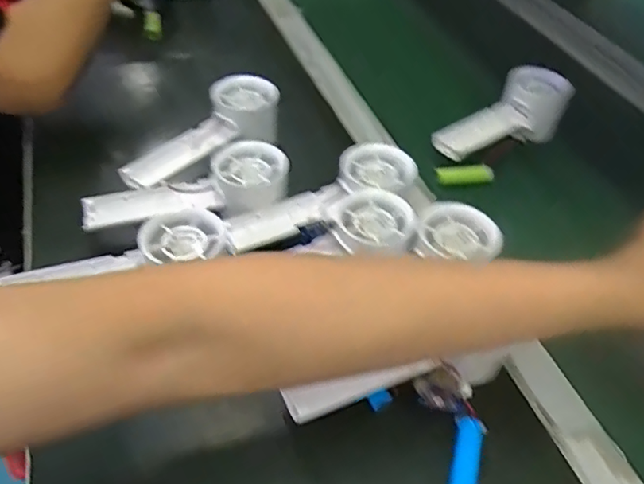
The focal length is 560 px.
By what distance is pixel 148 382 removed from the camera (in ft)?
0.791

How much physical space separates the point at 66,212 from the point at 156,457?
1.053 feet

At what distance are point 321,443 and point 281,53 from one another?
20.53 inches

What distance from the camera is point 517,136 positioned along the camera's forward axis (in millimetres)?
550

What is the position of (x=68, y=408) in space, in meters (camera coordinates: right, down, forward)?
(-0.100, 0.066, 0.221)

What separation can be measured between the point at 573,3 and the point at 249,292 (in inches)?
45.74

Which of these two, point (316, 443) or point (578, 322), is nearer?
point (578, 322)

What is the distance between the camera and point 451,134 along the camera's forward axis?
1.773 feet

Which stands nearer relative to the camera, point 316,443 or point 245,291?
point 245,291

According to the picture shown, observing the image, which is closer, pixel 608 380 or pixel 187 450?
pixel 187 450

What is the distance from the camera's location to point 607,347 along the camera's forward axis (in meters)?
0.576

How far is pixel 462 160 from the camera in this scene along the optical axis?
1.724 ft

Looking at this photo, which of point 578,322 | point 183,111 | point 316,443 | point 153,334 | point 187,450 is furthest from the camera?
point 183,111

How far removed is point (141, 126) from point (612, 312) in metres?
0.571

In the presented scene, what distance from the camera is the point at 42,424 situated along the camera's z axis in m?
0.216

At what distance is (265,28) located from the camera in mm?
775

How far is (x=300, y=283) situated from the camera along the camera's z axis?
0.256m

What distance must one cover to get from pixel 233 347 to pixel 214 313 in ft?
0.067

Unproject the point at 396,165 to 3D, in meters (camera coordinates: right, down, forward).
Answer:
(0.061, -0.062, 0.457)

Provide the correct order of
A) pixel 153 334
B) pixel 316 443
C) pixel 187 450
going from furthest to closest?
1. pixel 316 443
2. pixel 187 450
3. pixel 153 334

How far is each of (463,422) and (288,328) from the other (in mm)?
144

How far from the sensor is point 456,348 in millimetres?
294

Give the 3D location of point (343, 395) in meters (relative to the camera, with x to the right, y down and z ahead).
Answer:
(0.013, 0.091, 0.334)
